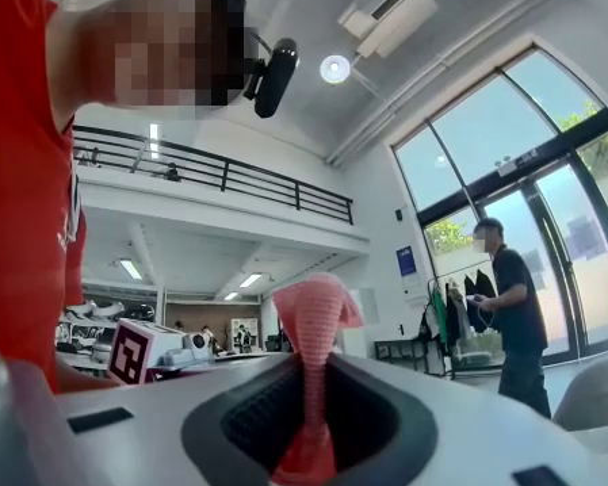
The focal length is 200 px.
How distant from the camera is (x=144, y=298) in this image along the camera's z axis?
2060 millimetres

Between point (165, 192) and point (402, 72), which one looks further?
point (402, 72)

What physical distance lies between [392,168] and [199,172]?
10.854ft

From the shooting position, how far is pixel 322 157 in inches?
187.99

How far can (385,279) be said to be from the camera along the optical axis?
337.2 centimetres

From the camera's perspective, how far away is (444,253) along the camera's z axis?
9.100 feet

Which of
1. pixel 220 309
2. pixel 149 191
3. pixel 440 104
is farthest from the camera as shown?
pixel 220 309

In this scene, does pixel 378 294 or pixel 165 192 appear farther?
pixel 378 294

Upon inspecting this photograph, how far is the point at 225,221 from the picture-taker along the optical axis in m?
2.542

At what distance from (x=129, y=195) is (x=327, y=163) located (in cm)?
398.8

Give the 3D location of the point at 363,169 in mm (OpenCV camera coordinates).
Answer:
(1282, -1603, 4211)

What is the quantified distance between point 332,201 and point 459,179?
231.3 cm

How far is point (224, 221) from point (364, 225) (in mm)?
2658

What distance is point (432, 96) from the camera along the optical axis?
2858 mm

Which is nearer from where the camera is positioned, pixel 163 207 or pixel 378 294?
pixel 163 207

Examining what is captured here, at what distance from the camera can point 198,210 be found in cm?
241.0

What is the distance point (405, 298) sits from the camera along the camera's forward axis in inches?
117.29

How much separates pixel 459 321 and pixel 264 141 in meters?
4.652

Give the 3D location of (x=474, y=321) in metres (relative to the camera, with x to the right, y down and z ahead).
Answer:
(2.152, 0.989, 1.998)

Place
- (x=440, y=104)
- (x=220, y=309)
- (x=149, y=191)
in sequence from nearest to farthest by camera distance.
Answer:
(x=149, y=191)
(x=440, y=104)
(x=220, y=309)

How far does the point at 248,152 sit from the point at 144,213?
2.256 meters

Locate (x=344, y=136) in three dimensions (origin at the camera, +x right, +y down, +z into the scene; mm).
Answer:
(1027, -2791, 4919)

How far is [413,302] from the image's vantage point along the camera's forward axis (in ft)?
9.355
